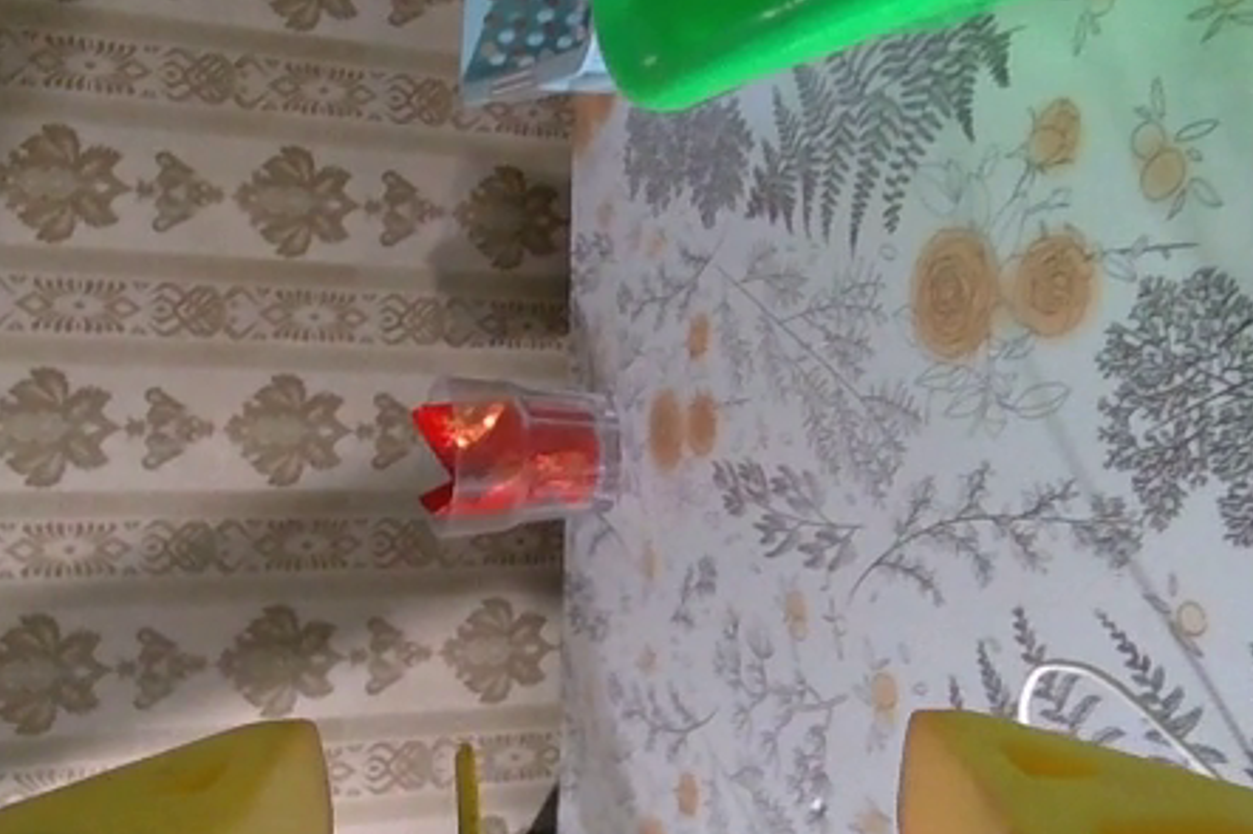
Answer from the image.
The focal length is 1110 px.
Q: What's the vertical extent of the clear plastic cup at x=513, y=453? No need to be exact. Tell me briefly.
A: It stands 0.09 m high.
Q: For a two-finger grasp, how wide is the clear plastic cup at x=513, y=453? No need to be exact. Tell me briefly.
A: 0.09 m, roughly.
